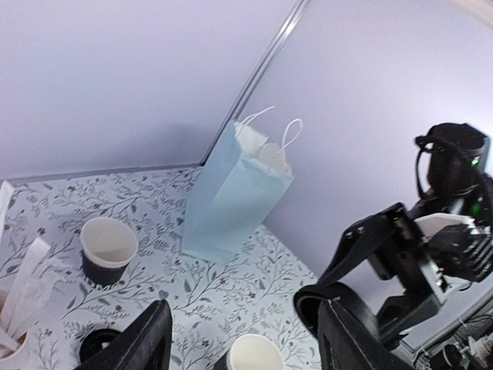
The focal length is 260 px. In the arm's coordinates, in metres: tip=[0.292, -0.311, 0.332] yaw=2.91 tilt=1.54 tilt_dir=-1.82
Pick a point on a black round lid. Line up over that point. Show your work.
Black round lid: at (353, 301)
Where the gripper would land: below the image
Gap right in the image: about 0.106 m
Gap up in the image: about 0.052 m
Image right, in the arm's axes = (cos(yaw), sin(yaw)) = (cos(2.91), sin(2.91)) = (-0.973, 0.230)
Image up, in the arm's axes = (-sin(yaw), cos(yaw)) = (-0.230, -0.973)
Move = gap right * image right + gap up * image up = 0.106 * (-0.973, 0.230) + 0.052 * (-0.230, -0.973) = (-0.115, -0.026) m
New position = tip + move = (0.292, -0.311) + (-0.115, -0.026) = (0.177, -0.337) m
Length of the move = sqrt((-0.115)^2 + (-0.026)^2) = 0.118 m
Lined up before the move (within 0.02 m)? 0.118 >= 0.02, so no
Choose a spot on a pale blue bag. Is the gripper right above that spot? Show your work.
Pale blue bag: at (236, 193)
Where the gripper would land: below the image
Gap right in the image: about 0.062 m
Gap up in the image: about 0.357 m
Image right, in the arm's axes = (cos(yaw), sin(yaw)) = (cos(2.91), sin(2.91)) = (-0.973, 0.230)
Image up, in the arm's axes = (-sin(yaw), cos(yaw)) = (-0.230, -0.973)
Move = gap right * image right + gap up * image up = 0.062 * (-0.973, 0.230) + 0.357 * (-0.230, -0.973) = (-0.142, -0.333) m
New position = tip + move = (0.292, -0.311) + (-0.142, -0.333) = (0.150, -0.644) m
Length of the move = sqrt((-0.142)^2 + (-0.333)^2) = 0.362 m
Lined up (within 0.02 m)? 0.362 >= 0.02, so no
